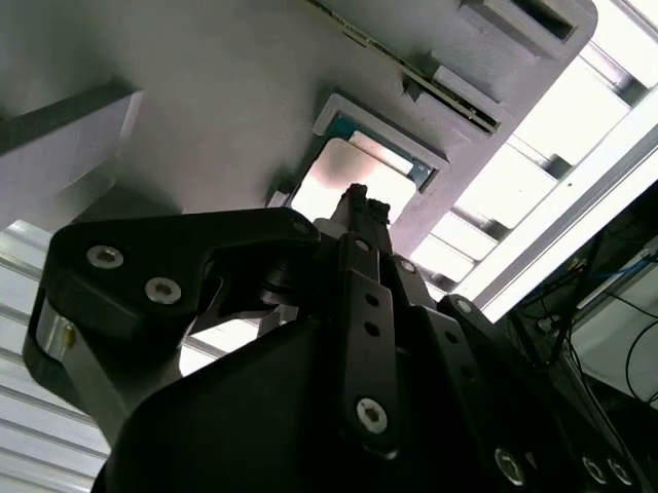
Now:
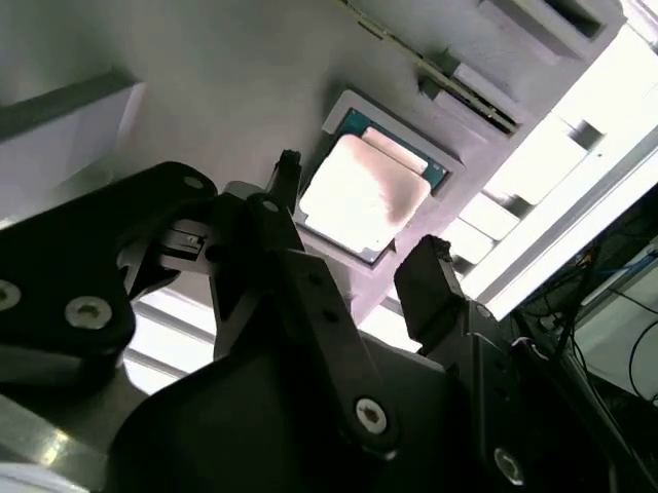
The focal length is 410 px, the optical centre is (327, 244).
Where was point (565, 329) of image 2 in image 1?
[562, 331]
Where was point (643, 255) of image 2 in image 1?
[637, 259]
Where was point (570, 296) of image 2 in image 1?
[566, 299]
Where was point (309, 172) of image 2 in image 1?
[300, 174]
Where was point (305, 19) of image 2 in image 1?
[294, 30]
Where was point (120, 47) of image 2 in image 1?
[120, 58]
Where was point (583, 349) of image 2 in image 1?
[579, 351]
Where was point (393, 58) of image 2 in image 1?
[377, 66]
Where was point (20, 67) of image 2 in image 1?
[25, 77]
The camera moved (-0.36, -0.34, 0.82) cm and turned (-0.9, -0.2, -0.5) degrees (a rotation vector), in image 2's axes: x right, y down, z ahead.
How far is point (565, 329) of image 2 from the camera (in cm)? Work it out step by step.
Same point in image 1: (562, 331)
Lens distortion: small
Without the rotation = (562, 331) rotated by (0.9, 0.2, 0.5) degrees = (562, 327)
Disparity in x = 562 − 565 = -3 px, too small to triangulate
Depth by eye ≈ 96.2 cm
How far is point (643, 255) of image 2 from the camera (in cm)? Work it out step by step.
Same point in image 1: (637, 259)
Lens distortion: small
Without the rotation = (637, 259) rotated by (0.9, 0.2, 0.5) degrees = (639, 255)
Disparity in x = 639 − 643 = -4 px, too small to triangulate
Depth by eye ≈ 87.4 cm
